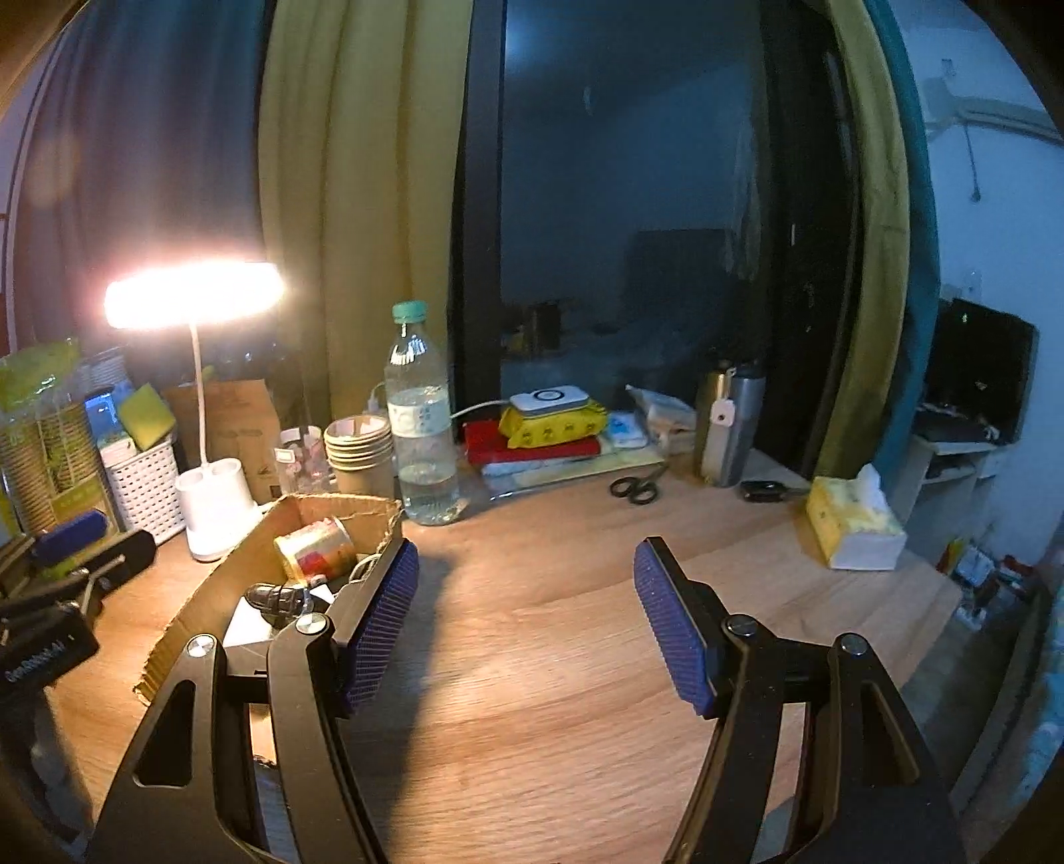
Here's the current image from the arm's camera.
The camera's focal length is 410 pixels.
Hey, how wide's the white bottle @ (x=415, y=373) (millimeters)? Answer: Looks like 60 millimeters.
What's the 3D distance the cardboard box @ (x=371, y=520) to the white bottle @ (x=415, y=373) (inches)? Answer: 5.8 inches or so.
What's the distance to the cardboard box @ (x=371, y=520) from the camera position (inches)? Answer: It's roughly 14.3 inches from the lens.
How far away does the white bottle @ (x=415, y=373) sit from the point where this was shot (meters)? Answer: 0.375 meters or so.
